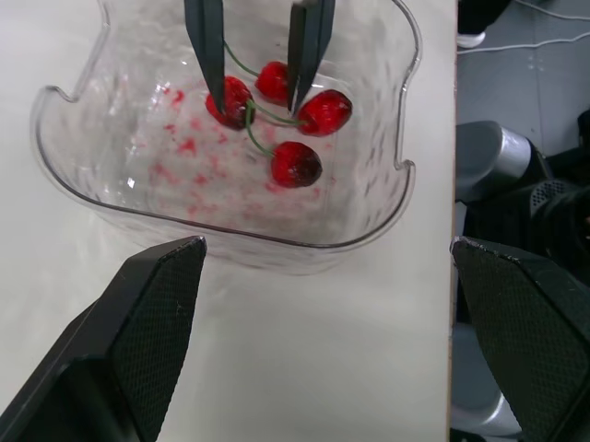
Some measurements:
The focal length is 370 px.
In the real world, how long is the cherry at (326, 112)?
Answer: 35mm
